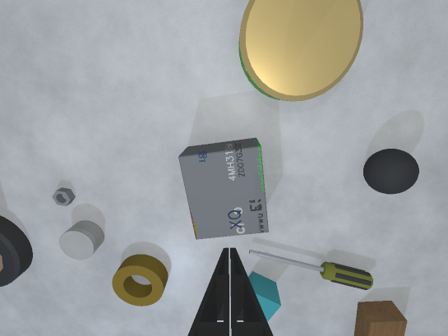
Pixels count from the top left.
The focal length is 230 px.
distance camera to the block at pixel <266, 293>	24 cm
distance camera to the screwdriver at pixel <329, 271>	24 cm
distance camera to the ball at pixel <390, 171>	18 cm
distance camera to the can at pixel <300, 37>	16 cm
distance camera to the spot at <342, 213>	24 cm
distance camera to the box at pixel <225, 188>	19 cm
